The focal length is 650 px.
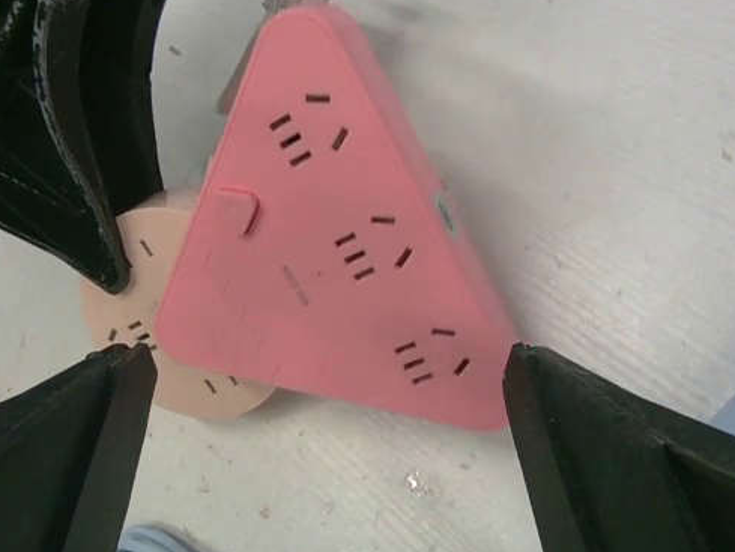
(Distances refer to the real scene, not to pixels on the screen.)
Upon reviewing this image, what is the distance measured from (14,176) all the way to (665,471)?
0.813 feet

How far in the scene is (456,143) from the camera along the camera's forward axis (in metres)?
0.297

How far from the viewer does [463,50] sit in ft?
1.005

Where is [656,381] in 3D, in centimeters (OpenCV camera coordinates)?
(10.4, 3.8, 23.9)

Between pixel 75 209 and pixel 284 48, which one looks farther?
pixel 75 209

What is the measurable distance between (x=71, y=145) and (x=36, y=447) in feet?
0.562

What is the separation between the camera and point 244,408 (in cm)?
27.1

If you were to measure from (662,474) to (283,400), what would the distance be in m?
0.238

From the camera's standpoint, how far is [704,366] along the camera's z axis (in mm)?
234

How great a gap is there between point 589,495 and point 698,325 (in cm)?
15.8

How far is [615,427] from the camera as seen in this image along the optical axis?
9.6cm

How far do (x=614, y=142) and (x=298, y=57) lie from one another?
0.141 m

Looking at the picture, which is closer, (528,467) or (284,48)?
(528,467)

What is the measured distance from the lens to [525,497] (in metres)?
0.249

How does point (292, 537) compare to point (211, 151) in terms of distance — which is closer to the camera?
point (292, 537)

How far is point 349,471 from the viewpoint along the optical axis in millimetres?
282

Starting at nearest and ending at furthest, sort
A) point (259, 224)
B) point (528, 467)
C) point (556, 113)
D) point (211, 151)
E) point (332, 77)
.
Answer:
point (528, 467), point (332, 77), point (259, 224), point (556, 113), point (211, 151)

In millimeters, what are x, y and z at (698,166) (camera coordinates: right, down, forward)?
(124, -41, 250)

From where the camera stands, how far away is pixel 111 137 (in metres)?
0.277

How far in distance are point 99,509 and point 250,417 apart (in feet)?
0.640

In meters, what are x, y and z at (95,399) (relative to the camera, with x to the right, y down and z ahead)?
(-0.049, 0.022, 0.114)

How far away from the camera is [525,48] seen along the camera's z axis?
29.3cm

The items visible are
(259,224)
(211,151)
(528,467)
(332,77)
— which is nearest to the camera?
(528,467)
